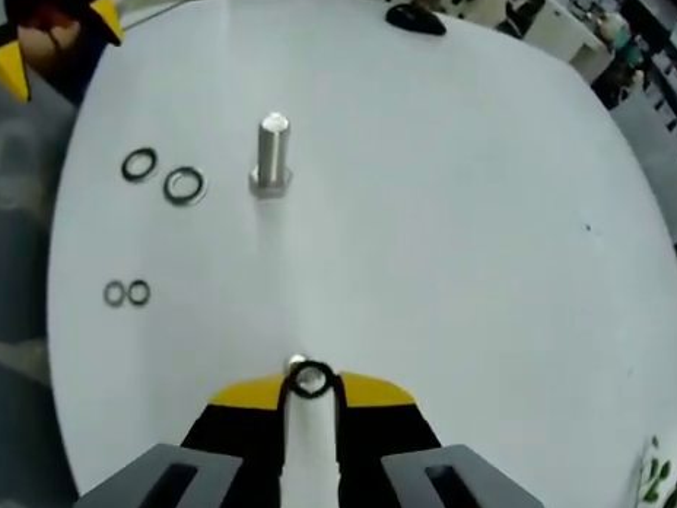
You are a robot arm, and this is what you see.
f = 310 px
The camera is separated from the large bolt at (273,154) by 7.4 inches.
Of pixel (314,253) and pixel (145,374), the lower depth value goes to pixel (145,374).
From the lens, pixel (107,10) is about 4.9 inches away.
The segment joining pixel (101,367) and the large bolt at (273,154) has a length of 7.4 inches.
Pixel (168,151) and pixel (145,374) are 7.1 inches apart.
